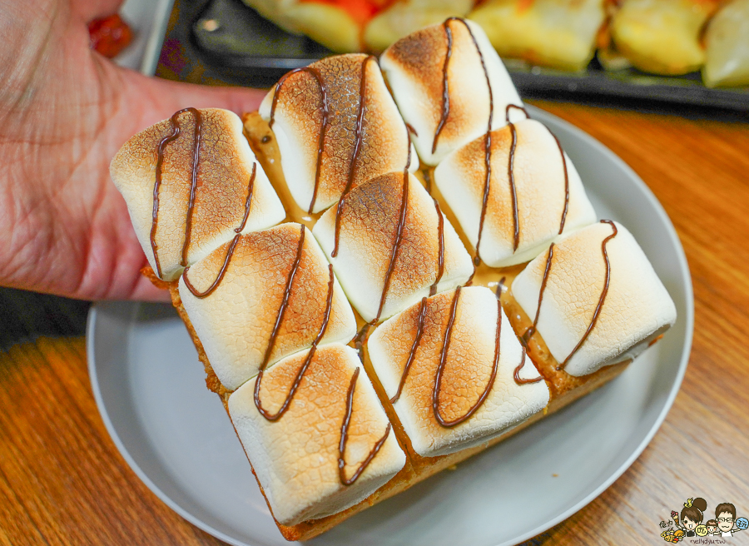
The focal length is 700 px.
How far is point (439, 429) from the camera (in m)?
0.157
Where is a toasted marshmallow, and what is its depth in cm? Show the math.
Location: (315, 435)
Edges: (300, 354), (330, 513)
Size in pixels = sqrt((330 - 300)**2 + (513 - 354)**2) = 162 px
Real size ~ 3.6 cm
Depth = focal length * real size / size in pixels = 700 * 3.6 / 162 = 15.6 cm
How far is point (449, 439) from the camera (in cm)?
15.8
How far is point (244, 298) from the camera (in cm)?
16.2
